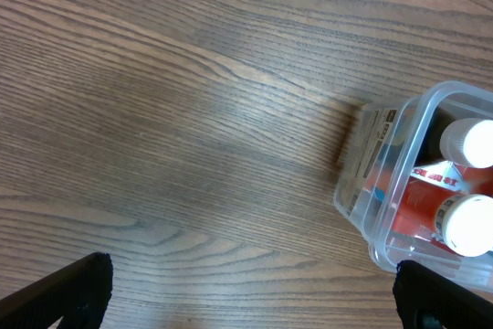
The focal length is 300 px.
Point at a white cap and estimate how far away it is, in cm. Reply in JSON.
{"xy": [475, 138], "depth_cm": 17.3}
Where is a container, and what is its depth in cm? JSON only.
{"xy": [385, 141], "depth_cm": 21.6}
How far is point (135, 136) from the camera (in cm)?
25.4
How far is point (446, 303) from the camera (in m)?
0.070
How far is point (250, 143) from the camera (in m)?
0.271
